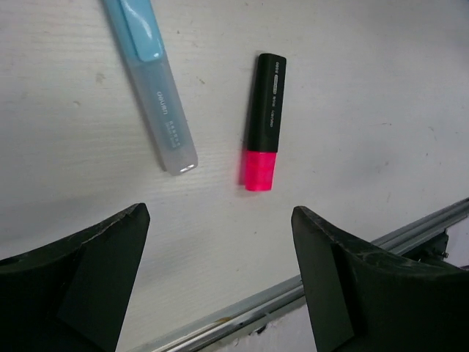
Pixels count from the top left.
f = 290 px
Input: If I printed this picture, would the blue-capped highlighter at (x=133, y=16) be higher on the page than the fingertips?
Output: yes
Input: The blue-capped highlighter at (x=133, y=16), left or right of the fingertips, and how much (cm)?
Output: left 4.6
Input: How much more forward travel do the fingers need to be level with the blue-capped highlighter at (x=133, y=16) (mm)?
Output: 80
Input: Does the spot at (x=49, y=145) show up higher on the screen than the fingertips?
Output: yes
